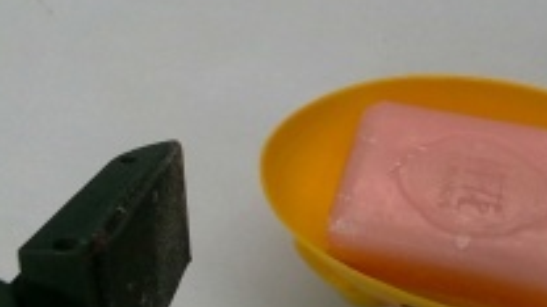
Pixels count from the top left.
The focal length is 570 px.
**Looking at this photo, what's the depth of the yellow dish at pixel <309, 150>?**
0.187 m

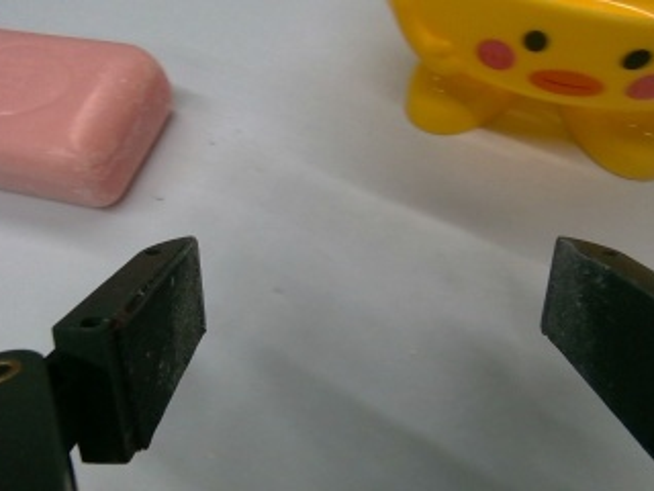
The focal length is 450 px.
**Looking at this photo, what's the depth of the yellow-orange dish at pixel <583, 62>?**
0.097 m

